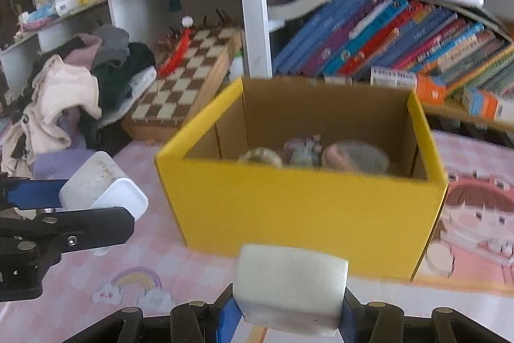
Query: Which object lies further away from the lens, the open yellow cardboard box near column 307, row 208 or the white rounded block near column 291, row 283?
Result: open yellow cardboard box
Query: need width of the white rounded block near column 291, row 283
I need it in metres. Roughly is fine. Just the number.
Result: 0.05
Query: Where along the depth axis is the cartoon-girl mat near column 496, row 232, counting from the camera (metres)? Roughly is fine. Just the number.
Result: 0.32
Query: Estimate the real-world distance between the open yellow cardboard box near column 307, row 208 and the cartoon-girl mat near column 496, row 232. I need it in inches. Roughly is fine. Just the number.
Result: 10
